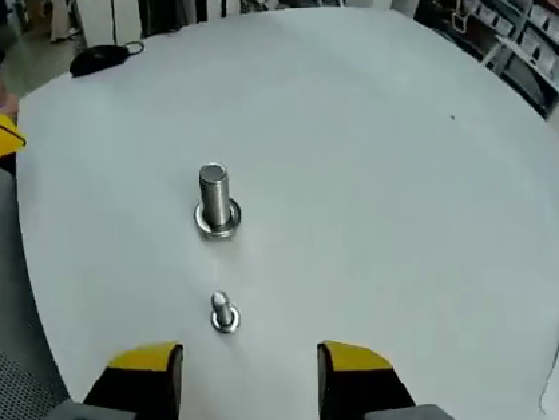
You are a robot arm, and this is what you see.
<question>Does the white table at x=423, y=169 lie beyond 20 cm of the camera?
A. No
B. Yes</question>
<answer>B</answer>
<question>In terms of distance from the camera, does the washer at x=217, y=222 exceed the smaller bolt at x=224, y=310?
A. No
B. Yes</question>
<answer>B</answer>
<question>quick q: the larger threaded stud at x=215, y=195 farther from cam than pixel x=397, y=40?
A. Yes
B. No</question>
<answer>B</answer>
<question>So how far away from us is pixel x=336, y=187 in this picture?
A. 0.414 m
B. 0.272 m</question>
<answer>B</answer>
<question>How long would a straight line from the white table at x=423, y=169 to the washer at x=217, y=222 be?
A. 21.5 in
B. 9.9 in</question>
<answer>B</answer>
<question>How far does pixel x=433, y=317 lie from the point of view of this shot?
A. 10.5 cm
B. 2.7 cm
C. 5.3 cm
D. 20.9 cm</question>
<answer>D</answer>
